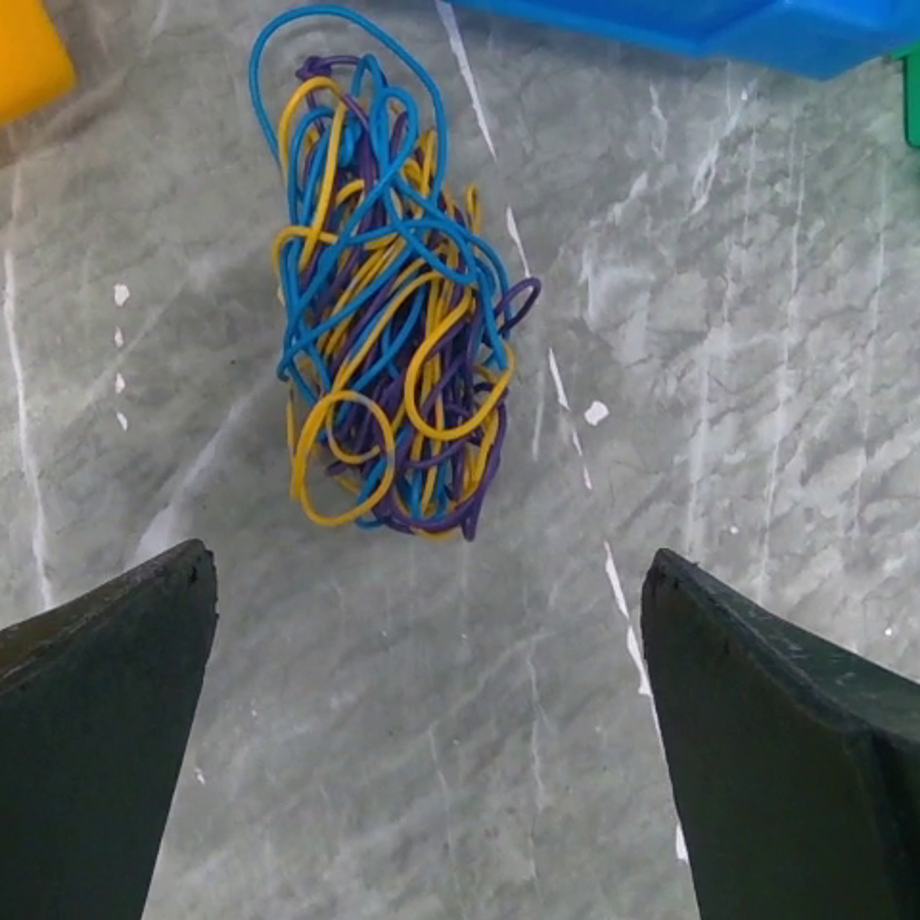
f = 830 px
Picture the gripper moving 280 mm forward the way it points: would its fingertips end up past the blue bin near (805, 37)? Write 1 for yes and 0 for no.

1

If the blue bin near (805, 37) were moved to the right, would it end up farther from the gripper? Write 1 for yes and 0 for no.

1

